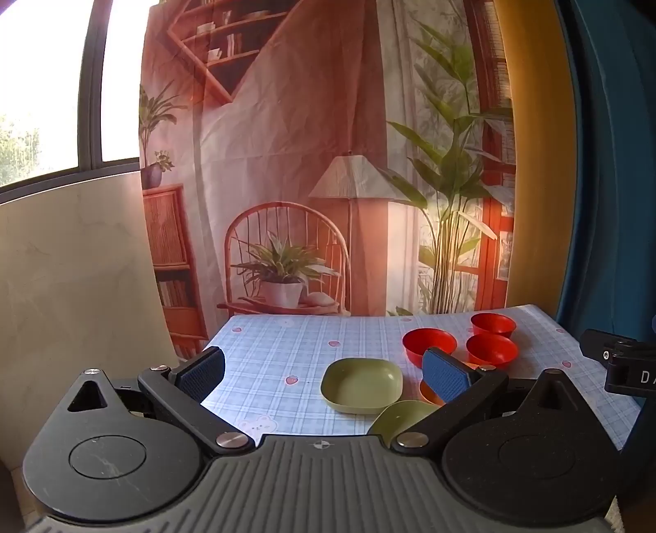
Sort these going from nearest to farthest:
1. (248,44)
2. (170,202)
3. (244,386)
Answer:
1. (244,386)
2. (248,44)
3. (170,202)

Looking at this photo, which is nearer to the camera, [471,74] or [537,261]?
[471,74]

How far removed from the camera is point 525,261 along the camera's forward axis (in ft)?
2.741

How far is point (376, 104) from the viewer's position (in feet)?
2.405

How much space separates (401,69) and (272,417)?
0.887m

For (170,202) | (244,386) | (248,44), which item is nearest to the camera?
(244,386)

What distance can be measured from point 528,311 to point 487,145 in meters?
0.491

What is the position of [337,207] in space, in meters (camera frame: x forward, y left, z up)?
(0.844, -0.030, 0.193)

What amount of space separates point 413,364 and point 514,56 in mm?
933

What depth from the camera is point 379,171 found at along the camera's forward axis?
0.794 meters

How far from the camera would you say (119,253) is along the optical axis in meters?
0.990

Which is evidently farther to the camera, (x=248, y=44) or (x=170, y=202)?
(x=170, y=202)

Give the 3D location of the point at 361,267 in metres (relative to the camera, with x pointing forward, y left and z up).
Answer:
(0.895, -0.102, 0.025)

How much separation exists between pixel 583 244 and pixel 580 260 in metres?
0.051

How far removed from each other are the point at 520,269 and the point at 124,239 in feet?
4.628

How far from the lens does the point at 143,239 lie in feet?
3.500

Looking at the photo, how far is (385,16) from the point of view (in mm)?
631

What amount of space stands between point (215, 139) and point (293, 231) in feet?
1.233

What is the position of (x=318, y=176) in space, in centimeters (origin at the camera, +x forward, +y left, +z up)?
(82.2, 2.3, 27.8)

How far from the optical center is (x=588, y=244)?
0.679 m

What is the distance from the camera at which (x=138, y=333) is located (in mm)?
1086

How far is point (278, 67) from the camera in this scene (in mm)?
727
